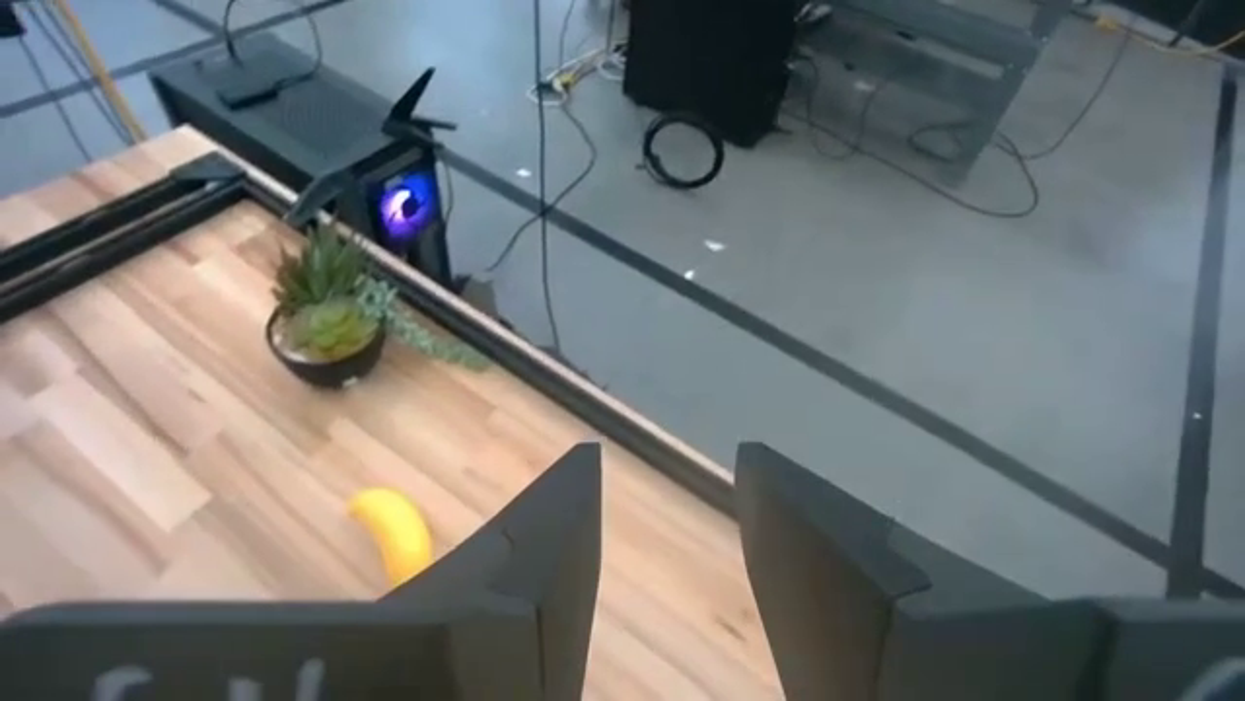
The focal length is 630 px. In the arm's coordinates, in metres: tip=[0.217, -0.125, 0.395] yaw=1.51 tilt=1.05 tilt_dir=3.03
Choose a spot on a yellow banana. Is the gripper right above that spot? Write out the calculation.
Yellow banana: pixel (386, 513)
Going straight down, the gripper lands: below the image
Error right in the image ≈ -0.164 m
Error up in the image ≈ 0.161 m
Image right, in the arm's axes = (cos(yaw), sin(yaw)) = (cos(1.51), sin(1.51)) = (0.061, 0.998)
Image up, in the arm's axes = (-sin(yaw), cos(yaw)) = (-0.998, 0.061)
Move = error right · image right + error up · image up = -0.164 · (0.061, 0.998) + 0.161 · (-0.998, 0.061) = (-0.171, -0.154) m
New position = tip + move = (0.217, -0.125) + (-0.171, -0.154) = (0.046, -0.279) m
Length of the move = √((-0.171)² + (-0.154)²) = 0.230 m
Lined up (within 0.02 m)? 0.230 ≥ 0.02, so no
